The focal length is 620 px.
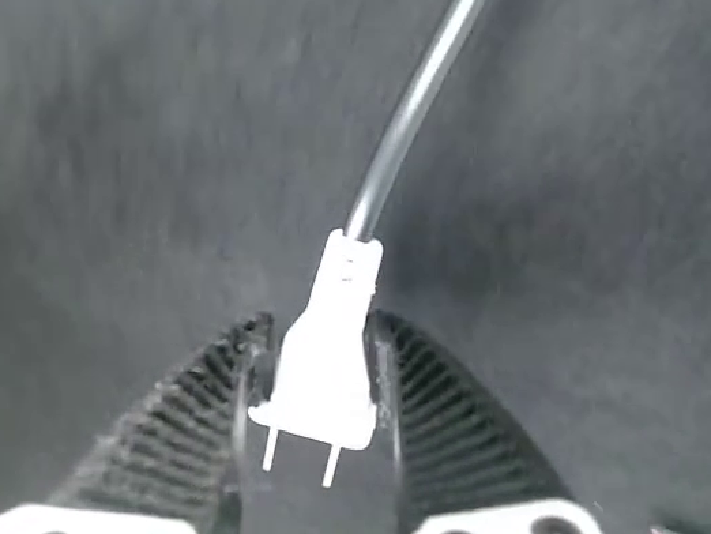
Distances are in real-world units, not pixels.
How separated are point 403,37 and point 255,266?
65mm

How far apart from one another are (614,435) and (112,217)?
0.481 feet

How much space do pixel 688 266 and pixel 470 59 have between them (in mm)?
73

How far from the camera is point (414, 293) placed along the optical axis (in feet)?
0.51

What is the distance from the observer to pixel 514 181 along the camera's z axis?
0.453ft

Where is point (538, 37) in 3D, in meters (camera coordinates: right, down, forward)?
(0.036, -0.046, 0.122)

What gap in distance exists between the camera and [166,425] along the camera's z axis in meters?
0.10

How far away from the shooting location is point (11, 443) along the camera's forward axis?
0.19m

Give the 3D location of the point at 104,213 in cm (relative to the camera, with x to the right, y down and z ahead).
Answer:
(-6.0, -1.3, 14.7)

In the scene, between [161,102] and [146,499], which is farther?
[161,102]

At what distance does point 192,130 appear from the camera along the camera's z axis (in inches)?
5.34

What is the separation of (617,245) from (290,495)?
0.403ft

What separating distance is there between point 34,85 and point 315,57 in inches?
2.40

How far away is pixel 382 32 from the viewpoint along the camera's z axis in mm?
123

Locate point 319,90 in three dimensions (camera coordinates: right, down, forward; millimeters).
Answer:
(-8, -37, 130)

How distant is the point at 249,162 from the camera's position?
139 millimetres

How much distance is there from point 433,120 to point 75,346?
11.3 centimetres

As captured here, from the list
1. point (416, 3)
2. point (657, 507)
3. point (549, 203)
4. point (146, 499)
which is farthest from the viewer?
point (657, 507)

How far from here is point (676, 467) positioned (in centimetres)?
18.2

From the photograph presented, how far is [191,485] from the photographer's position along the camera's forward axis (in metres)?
0.09

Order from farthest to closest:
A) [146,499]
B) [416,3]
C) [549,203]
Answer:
1. [549,203]
2. [416,3]
3. [146,499]

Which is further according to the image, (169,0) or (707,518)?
(707,518)
